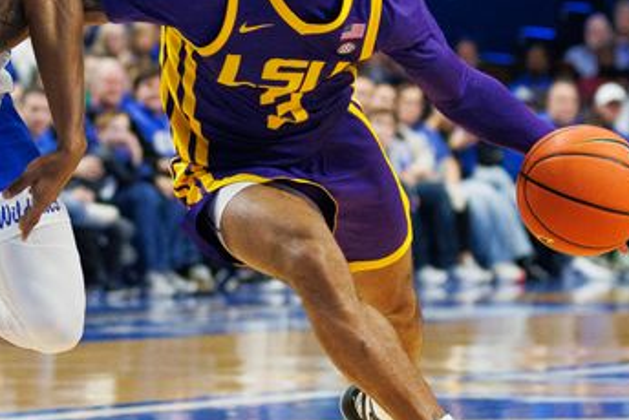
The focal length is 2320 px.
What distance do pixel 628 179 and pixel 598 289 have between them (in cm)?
1058

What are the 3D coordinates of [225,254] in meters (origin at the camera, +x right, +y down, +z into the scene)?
(-0.23, 0.12, 6.05)

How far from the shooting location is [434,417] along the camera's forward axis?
5312 mm

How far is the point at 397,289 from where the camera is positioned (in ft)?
20.4

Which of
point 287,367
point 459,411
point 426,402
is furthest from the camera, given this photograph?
point 287,367

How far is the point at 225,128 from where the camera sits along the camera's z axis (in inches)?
239

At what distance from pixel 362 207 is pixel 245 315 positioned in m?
7.28

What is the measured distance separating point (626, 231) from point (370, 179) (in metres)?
0.74

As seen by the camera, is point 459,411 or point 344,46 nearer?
point 344,46

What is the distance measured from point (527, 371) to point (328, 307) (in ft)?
14.5

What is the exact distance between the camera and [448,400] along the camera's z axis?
860 cm

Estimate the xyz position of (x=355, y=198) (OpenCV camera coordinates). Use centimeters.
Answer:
(11, -3, 615)

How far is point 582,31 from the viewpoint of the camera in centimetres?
2449

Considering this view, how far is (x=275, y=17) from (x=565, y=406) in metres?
2.99

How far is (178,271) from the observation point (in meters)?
15.6

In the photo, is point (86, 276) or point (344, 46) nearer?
point (344, 46)

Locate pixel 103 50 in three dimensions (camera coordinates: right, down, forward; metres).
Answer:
(-1.45, -1.10, 15.86)

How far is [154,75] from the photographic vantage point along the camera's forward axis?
15.9 metres

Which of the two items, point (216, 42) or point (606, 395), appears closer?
point (216, 42)

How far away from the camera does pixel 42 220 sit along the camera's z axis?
18.4 ft

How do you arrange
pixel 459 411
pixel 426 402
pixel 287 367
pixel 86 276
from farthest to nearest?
pixel 86 276 > pixel 287 367 > pixel 459 411 > pixel 426 402

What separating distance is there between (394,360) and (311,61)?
0.91 m

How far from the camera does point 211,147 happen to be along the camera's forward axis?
6.12 metres
